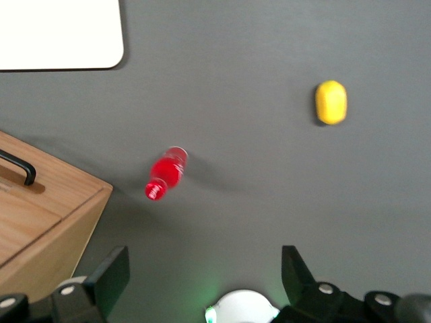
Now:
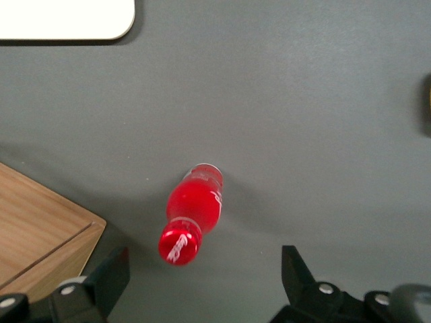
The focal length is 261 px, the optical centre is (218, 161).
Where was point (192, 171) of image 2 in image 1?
[166, 152]
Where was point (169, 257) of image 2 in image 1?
[151, 195]
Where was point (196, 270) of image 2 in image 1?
[174, 216]
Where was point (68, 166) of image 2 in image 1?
[84, 150]
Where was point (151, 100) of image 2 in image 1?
[138, 106]
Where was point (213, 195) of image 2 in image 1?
[175, 166]
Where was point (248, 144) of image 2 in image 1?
[203, 133]
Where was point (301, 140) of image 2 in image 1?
[237, 130]
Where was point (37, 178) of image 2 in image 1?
[64, 159]
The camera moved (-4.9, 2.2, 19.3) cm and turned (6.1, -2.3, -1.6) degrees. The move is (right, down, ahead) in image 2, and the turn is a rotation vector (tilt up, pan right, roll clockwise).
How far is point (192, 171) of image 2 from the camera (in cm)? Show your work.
In image 1: (166, 152)
Lens distortion: small
Without the rotation = (166, 152) rotated by (-6.1, 2.3, 1.6) degrees = (177, 178)
Shift in x = 177 - 192 = -15 px
Pixels from centre = 177 - 218 = -41 px
Depth = (focal length * move right - pixels from centre * move ahead) / shift = (261 * (-4.9) - (-41) * 19.3) / (-15) = (-1278.9 - (-791.3)) / (-15) = -487.6 / (-15) = 32.5 cm
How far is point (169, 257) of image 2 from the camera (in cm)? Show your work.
In image 1: (151, 195)
Lens distortion: small
Without the rotation = (151, 195) rotated by (-6.1, 2.3, 1.6) degrees = (160, 222)
Shift in y = 222 - 257 = -35 px
Pixels from centre = 222 - 161 = 61 px
Depth = (focal length * move down - pixels from centre * move ahead) / shift = (261 * 2.2 - 61 * 19.3) / (-35) = (574.2 - 1177.3) / (-35) = -603.1 / (-35) = 17.2 cm
